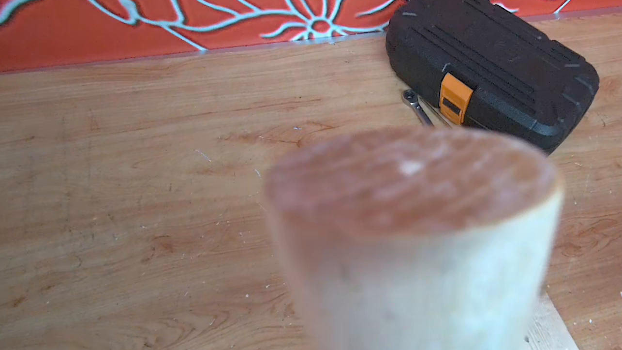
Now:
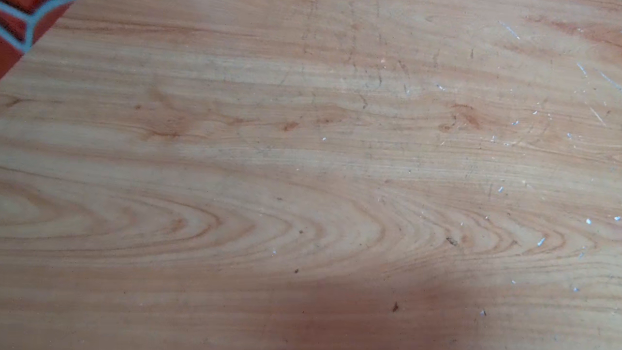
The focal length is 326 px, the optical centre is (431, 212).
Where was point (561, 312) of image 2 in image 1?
out of view
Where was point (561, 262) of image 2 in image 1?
[224, 331]
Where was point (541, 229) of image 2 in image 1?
[213, 313]
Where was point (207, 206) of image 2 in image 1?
out of view
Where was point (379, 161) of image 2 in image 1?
[94, 305]
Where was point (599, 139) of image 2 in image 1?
[263, 230]
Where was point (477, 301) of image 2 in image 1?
out of view
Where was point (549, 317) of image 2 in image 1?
out of view
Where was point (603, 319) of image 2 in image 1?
out of view
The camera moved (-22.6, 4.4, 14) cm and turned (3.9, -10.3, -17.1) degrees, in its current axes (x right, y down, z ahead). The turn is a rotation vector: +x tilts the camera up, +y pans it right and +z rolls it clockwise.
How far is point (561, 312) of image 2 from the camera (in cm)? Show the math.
Same point in image 1: out of view, so can't triangulate
Depth ≈ 16.3 cm
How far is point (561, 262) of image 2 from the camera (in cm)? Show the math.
Same point in image 1: (224, 331)
Lens distortion: small, but non-square pixels can throw off triangulation
Depth ≈ 17.6 cm
